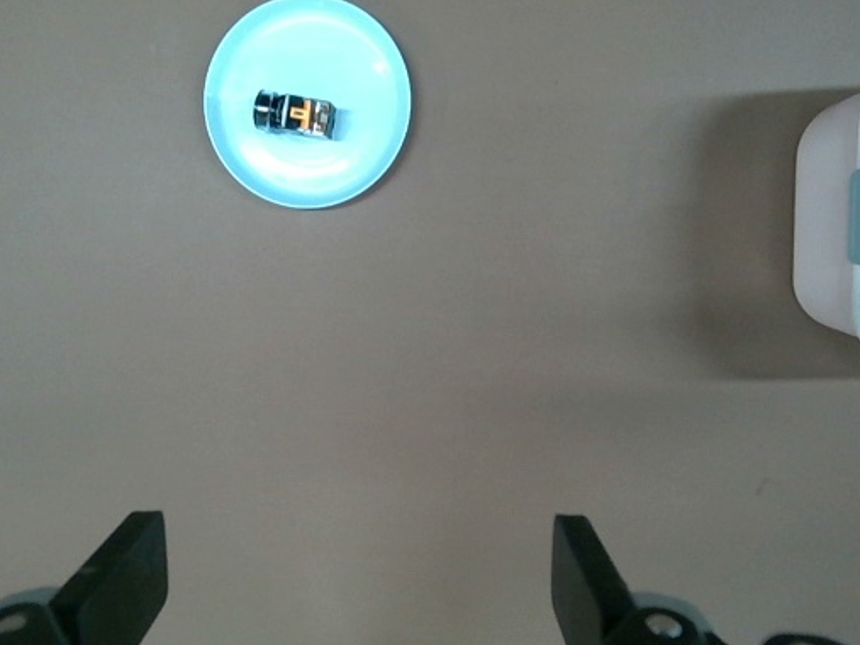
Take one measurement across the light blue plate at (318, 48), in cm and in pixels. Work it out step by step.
True span ≈ 18.4 cm
Edge pixels: (204, 101), (409, 101)
Apparent span = 409 − 204 = 205 px
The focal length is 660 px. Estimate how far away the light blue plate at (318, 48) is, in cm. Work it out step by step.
Distance from the camera = focal length × true span ÷ apparent span = 660 × 18.4 ÷ 205 = 59.2 cm
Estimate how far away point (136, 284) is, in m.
0.626
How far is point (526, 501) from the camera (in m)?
0.629
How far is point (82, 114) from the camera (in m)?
0.610
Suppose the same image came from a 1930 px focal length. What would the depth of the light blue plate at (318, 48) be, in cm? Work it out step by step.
Distance from the camera = focal length × true span ÷ apparent span = 1930 × 18.4 ÷ 205 = 173.2 cm
